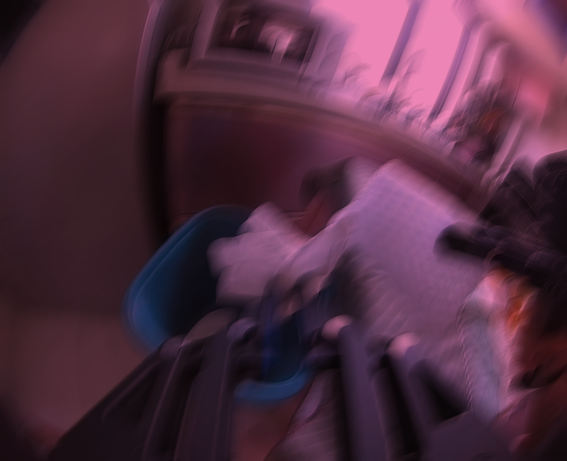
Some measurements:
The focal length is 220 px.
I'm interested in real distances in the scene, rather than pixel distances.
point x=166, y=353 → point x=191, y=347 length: 11 mm.
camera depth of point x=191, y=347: 68 mm.
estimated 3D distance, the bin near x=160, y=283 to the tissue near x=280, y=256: 167 mm.
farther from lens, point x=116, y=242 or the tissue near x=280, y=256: Point x=116, y=242.
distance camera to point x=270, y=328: 80 mm.
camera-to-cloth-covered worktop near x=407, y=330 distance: 162 mm.
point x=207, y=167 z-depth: 468 mm.
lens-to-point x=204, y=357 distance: 64 mm.
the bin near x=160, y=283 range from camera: 209 mm.
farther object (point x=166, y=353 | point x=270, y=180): Point x=270, y=180.
